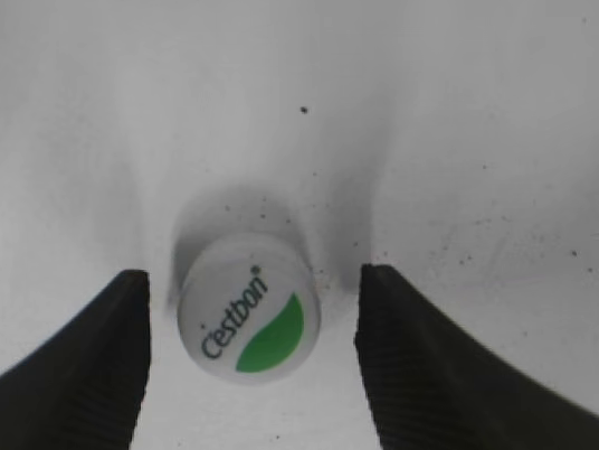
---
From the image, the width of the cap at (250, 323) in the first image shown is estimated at 0.03 m.
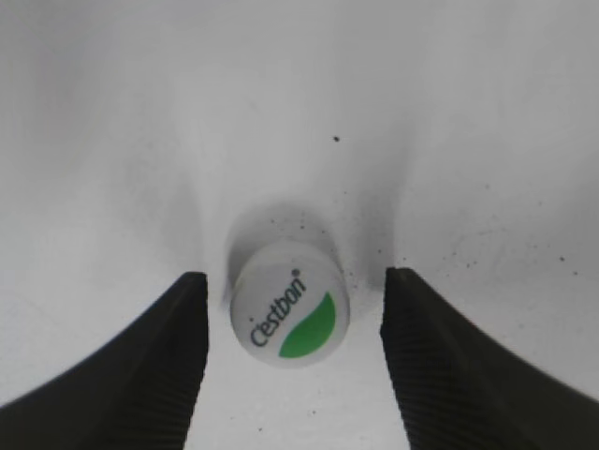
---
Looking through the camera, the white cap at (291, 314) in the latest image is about 0.11 m away.
